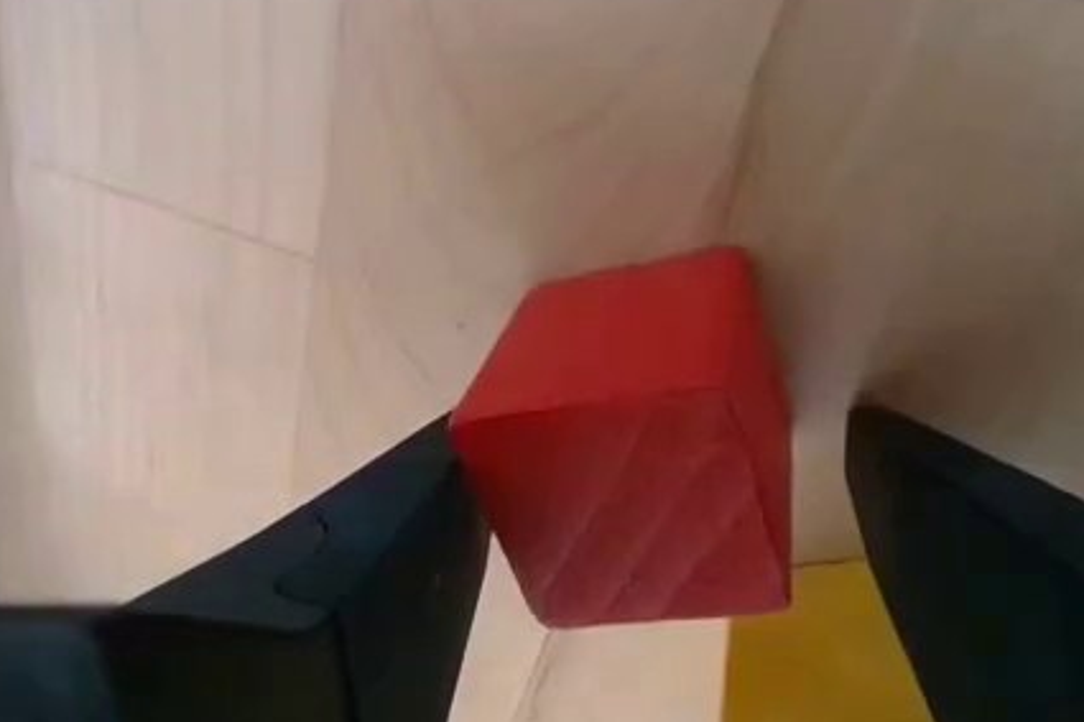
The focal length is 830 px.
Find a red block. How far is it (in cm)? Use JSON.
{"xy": [618, 417], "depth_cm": 8.1}
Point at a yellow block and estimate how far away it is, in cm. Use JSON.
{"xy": [822, 697], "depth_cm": 10.2}
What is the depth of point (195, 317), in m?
0.116
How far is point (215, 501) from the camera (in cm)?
13.4
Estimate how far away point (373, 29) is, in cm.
9.2
